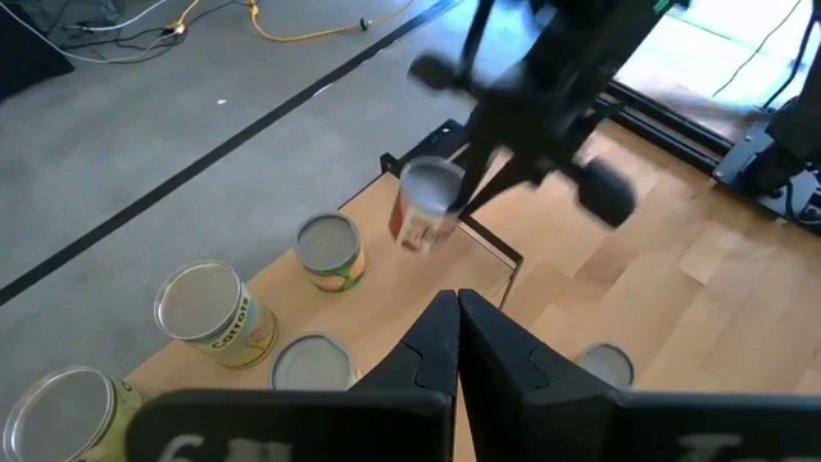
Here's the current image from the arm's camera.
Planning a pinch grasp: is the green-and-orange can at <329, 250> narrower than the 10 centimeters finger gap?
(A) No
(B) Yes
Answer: (B)
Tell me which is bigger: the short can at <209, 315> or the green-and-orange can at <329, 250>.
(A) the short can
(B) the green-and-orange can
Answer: (A)
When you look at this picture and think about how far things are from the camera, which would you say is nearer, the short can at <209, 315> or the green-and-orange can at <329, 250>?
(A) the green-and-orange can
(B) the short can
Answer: (B)
